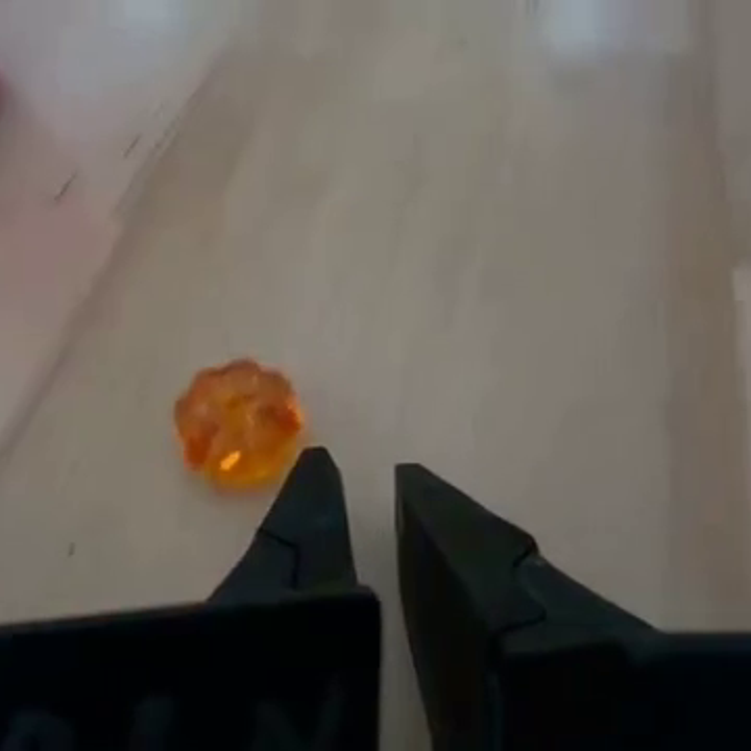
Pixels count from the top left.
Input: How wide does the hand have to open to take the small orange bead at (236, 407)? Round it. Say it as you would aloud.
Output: Two centimetres
